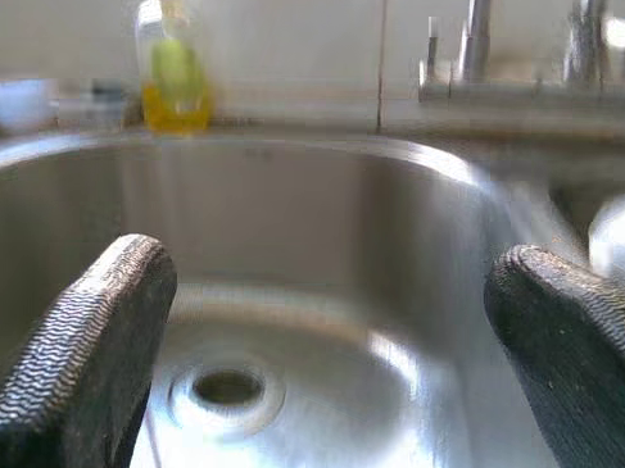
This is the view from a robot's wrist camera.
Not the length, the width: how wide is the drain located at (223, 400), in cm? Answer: 9.9 centimetres.
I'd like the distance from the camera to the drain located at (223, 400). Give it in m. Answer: 0.462 metres.
